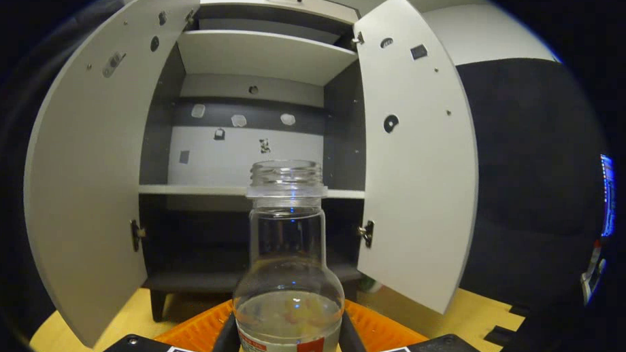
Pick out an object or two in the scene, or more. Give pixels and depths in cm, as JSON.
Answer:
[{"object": "bottle", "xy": [288, 285], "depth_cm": 8.7}]

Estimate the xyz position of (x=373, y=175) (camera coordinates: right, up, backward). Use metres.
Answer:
(0.123, 0.003, -0.428)

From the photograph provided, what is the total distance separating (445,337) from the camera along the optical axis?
6.0 centimetres

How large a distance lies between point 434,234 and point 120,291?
1.493 feet

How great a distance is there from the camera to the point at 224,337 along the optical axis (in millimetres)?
74

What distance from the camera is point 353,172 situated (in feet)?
1.731

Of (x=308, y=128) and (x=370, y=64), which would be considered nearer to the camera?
(x=370, y=64)

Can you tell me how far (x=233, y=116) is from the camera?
602 mm

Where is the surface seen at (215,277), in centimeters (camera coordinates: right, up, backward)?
(-17.9, -21.0, -33.0)

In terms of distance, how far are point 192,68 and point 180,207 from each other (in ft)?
1.623

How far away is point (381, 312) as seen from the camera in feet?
1.375

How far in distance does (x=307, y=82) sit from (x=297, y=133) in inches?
9.03

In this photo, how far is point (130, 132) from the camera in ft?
0.778

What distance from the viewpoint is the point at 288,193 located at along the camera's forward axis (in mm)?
95

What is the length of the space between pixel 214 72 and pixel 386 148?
58.6cm

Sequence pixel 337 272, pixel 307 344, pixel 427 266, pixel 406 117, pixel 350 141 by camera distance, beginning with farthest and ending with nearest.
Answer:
pixel 350 141 > pixel 337 272 > pixel 406 117 > pixel 427 266 > pixel 307 344

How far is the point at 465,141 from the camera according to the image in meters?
0.239

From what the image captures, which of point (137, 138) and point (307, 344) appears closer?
point (307, 344)
